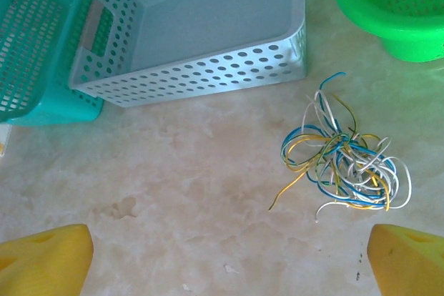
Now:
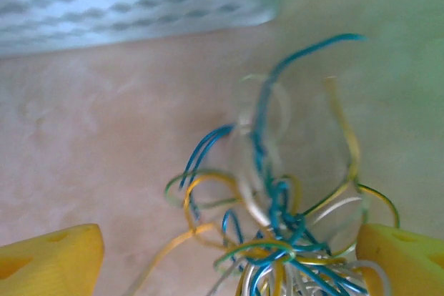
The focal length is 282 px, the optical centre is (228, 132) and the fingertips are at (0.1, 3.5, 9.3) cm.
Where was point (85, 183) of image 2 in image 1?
[205, 163]
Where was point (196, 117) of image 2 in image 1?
[270, 122]
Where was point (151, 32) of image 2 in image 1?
[247, 85]
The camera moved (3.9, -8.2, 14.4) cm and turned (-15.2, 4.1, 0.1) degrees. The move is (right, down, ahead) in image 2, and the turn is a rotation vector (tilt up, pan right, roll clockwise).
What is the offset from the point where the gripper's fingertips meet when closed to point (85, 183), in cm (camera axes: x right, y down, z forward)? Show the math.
Same point in image 1: (205, 163)
Lens distortion: small
Corrected for the turn = (205, 163) rotated by (15.2, -4.1, -0.1) degrees = (184, 88)
Parallax in x = 184 − 85 = 99 px
Pixels from centre = 184 − 228 = -44 px
Depth = (focal length × move right − pixels from centre × move ahead) ÷ parallax = (282 × 3.9 − (-44) × 14.4) ÷ 99 = (1099.8 − (-633.6)) ÷ 99 = 1733.4 ÷ 99 = 17.5 cm
Right of the camera = (x − centre x) × depth ÷ focal length = (85 − 228) × 17.5 ÷ 282 = -8.9 cm
Down from the camera = (y − centre y) × depth ÷ focal length = (183 − 132) × 17.5 ÷ 282 = 3.2 cm
From the fingertips = (right, down, depth) − fingertips = (-8.9, 3.2, 17.5) − (0.1, 3.5, 9.3) = (-9.0, -0.3, 8.2) cm
Between the fingers? no
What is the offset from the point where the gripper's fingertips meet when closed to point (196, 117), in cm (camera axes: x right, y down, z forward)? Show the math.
Same point in image 1: (270, 122)
Lens distortion: small
Corrected for the turn = (270, 122) rotated by (15.2, -4.1, -0.1) degrees = (251, 45)
Parallax in y = 45 − 117 = -72 px
Pixels from centre = 45 − 132 = -87 px
Depth = (focal length × move down − pixels from centre × move ahead) ÷ parallax = (282 × (-8.2) − (-87) × 14.4) ÷ (-72) = (-2312.4 − (-1252.8)) ÷ (-72) = -1059.6 ÷ (-72) = 14.7 cm
Right of the camera = (x − centre x) × depth ÷ focal length = (196 − 228) × 14.7 ÷ 282 = -1.7 cm
Down from the camera = (y − centre y) × depth ÷ focal length = (117 − 132) × 14.7 ÷ 282 = -0.8 cm
From the fingertips = (right, down, depth) − fingertips = (-1.7, -0.8, 14.7) − (0.1, 3.5, 9.3) = (-1.8, -4.3, 5.4) cm
Between the fingers? no
